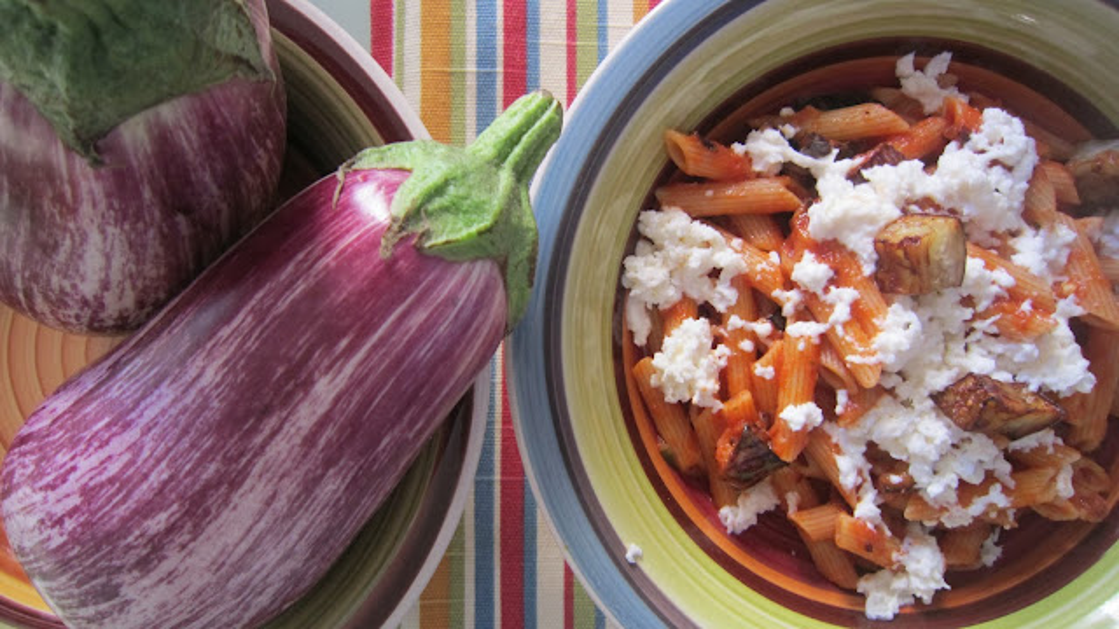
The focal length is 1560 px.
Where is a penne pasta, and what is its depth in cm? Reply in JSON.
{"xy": [731, 196], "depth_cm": 52.5}
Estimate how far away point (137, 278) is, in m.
0.469
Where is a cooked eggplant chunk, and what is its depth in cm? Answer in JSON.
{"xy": [997, 406], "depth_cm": 50.6}
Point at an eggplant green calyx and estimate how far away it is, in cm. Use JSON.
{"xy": [474, 193], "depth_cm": 45.9}
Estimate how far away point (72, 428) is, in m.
0.462
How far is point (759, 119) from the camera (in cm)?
54.0
